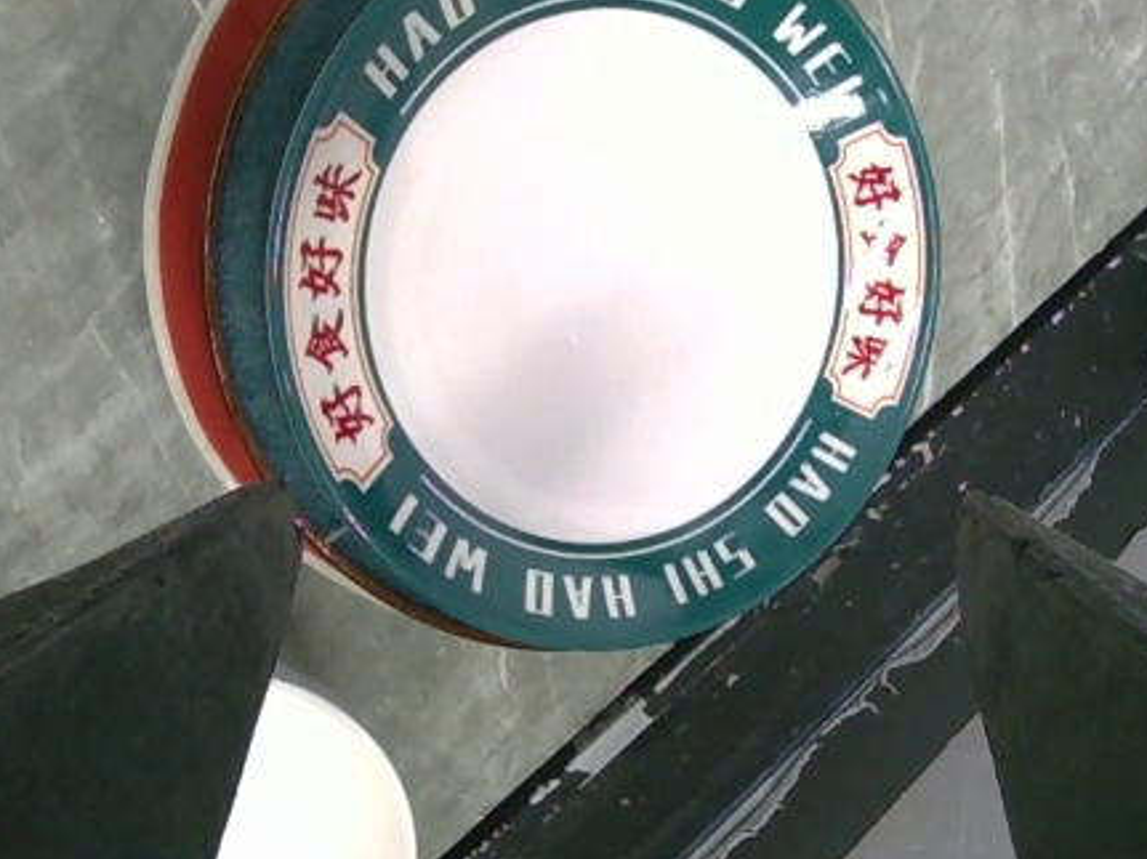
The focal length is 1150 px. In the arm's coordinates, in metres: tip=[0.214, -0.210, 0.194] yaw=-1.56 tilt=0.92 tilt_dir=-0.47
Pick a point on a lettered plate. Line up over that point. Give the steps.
Lettered plate: at (602, 293)
Where the gripper would land: (330, 397)
Gap right in the image: about 0.079 m
Gap up in the image: about 0.023 m
Image right, in the arm's axes = (cos(yaw), sin(yaw)) = (cos(-1.56), sin(-1.56)) = (0.011, -1.000)
Image up, in the arm's axes = (-sin(yaw), cos(yaw)) = (1.000, 0.011)
Move = gap right * image right + gap up * image up = 0.079 * (0.011, -1.000) + 0.023 * (1.000, 0.011) = (0.024, -0.079) m
New position = tip + move = (0.214, -0.210) + (0.024, -0.079) = (0.238, -0.289) m
Distance to move = sqrt(0.024^2 + (-0.079)^2) = 0.083 m
Lined up before the move (within 0.02 m)? 0.083 >= 0.02, so no
